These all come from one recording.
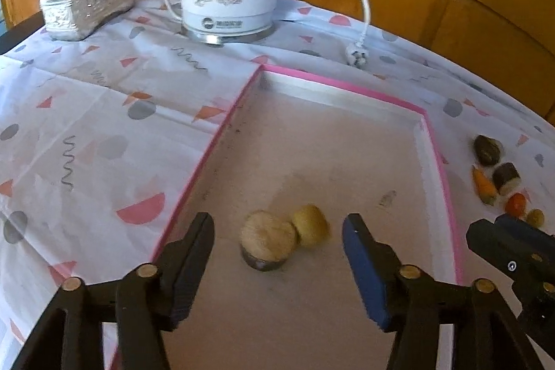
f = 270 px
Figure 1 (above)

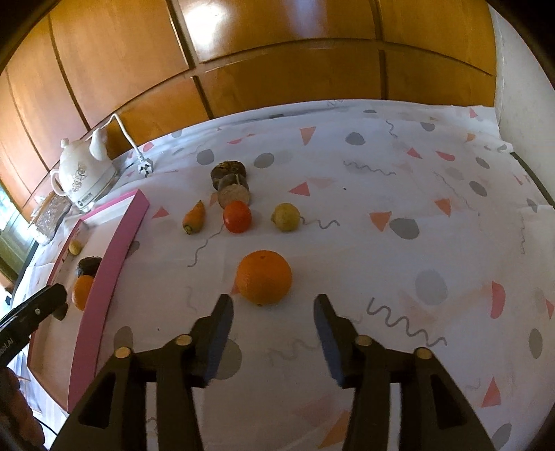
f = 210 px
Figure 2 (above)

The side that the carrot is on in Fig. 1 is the right.
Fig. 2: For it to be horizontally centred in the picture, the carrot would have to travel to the right.
